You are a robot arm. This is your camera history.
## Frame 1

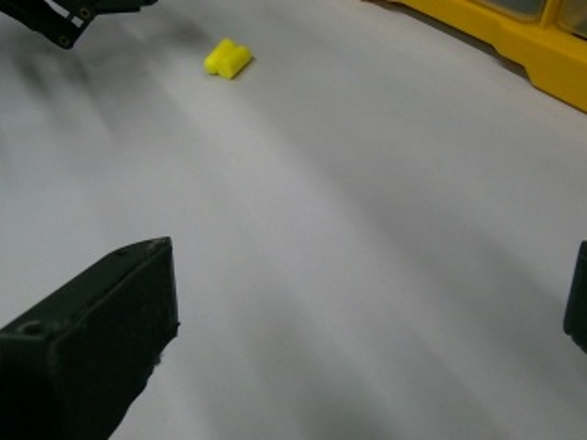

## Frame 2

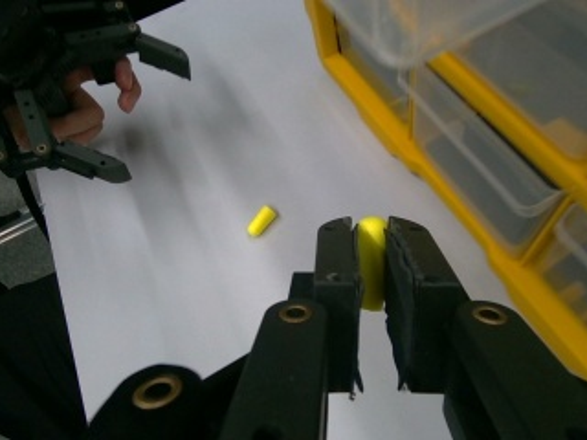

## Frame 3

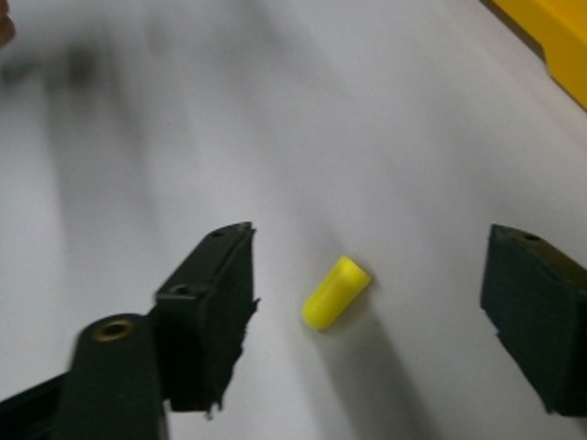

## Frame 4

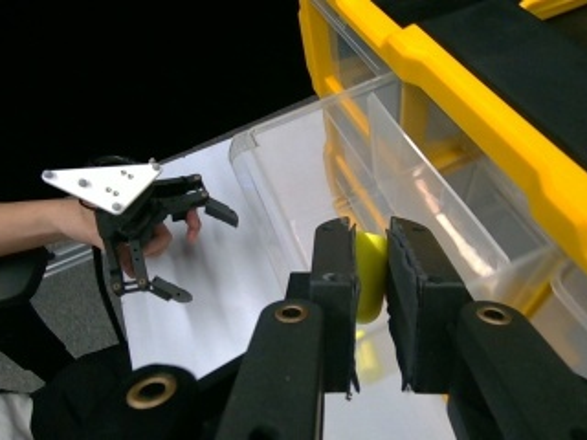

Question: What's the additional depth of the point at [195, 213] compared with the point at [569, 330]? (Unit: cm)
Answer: 32 cm.

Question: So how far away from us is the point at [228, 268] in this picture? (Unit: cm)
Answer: 51 cm.

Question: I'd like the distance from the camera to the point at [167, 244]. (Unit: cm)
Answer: 49 cm.

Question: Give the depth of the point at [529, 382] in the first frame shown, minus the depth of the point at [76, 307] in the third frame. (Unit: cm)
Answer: -4 cm.

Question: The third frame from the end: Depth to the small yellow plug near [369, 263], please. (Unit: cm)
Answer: 9 cm.

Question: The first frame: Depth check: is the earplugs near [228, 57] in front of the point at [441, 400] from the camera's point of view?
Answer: Nope.

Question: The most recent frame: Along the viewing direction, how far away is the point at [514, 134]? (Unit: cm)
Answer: 14 cm.

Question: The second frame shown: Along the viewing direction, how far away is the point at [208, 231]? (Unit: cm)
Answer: 33 cm.

